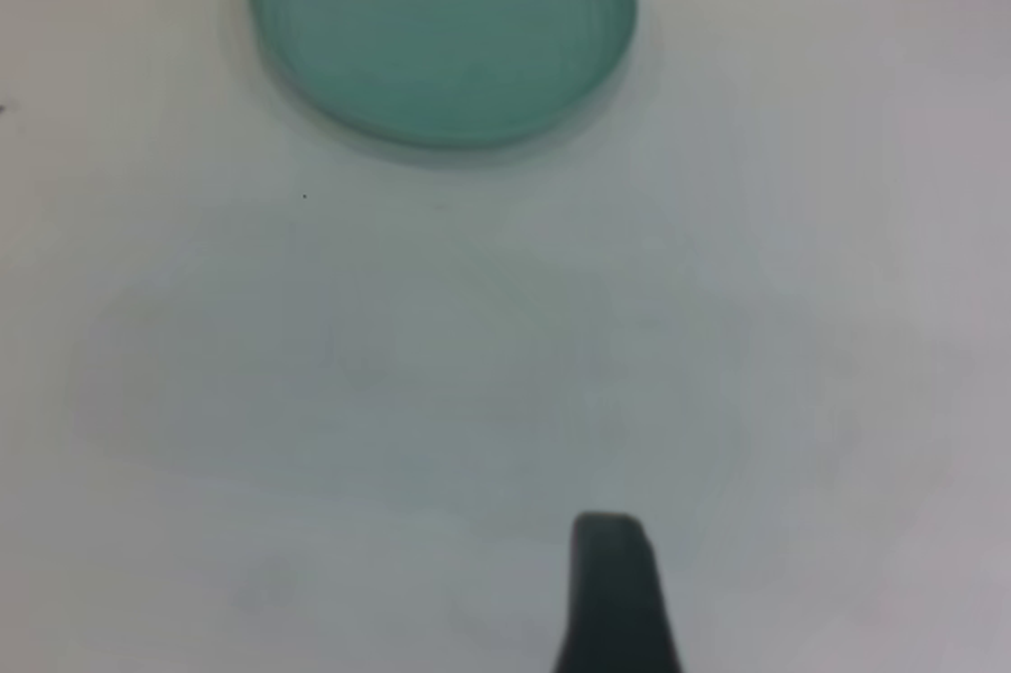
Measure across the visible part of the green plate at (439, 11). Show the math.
Real size ≈ 20.1 cm
Opposite edges: (253, 11), (636, 11)
Size in the image = 636 − 253 = 383 px
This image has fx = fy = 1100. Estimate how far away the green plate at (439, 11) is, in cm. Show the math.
Distance from the camera = focal length × real size / size in the image = 1100 × 20.1 / 383 = 57.7 cm
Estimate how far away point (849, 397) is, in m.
0.486
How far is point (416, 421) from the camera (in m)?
0.468
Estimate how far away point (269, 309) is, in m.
0.493
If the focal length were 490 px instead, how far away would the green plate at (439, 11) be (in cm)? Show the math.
Distance from the camera = focal length × real size / size in the image = 490 × 20.1 / 383 = 25.7 cm
